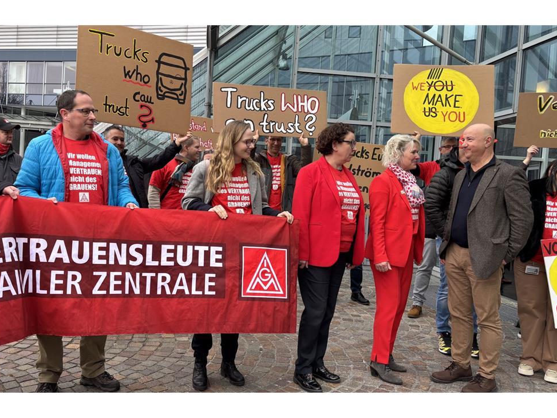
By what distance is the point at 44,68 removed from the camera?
29623 mm

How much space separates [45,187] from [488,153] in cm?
358

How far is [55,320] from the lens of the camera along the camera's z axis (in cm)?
350

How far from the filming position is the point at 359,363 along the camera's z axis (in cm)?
476

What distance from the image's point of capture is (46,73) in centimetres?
2961

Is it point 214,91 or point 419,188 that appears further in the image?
point 214,91

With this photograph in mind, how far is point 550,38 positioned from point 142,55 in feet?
20.4

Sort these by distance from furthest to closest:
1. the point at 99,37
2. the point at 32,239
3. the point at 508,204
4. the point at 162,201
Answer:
1. the point at 162,201
2. the point at 99,37
3. the point at 508,204
4. the point at 32,239

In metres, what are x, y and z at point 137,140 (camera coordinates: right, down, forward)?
(-3.62, -1.77, 12.86)

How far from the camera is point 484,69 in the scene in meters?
6.06

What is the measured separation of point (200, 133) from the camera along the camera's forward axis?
8.36 m

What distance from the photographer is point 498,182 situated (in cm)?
423

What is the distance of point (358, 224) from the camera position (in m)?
4.35

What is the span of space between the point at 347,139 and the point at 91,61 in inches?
107

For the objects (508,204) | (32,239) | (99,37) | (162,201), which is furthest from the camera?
(162,201)

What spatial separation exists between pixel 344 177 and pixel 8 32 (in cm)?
3277

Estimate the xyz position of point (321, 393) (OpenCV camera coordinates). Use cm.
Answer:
(33, 143, 392)

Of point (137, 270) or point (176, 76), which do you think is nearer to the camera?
point (137, 270)

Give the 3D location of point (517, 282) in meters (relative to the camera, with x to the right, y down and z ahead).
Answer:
(2.32, 0.71, 4.96)

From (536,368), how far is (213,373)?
9.85 feet

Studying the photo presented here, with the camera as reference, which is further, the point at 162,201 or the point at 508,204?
the point at 162,201

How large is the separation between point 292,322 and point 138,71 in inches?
124

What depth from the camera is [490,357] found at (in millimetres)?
4259
